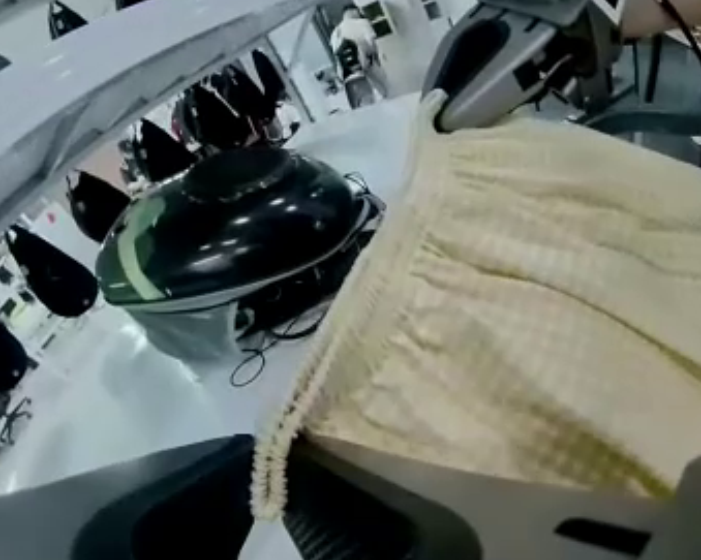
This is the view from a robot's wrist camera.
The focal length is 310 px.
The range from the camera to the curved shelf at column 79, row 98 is 142 mm.
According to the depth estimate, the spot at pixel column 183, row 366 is 493 mm from the camera.
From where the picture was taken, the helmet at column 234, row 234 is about 383 mm away.
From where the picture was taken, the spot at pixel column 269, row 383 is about 415 mm away.
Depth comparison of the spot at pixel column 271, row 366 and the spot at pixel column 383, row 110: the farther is the spot at pixel column 383, row 110.
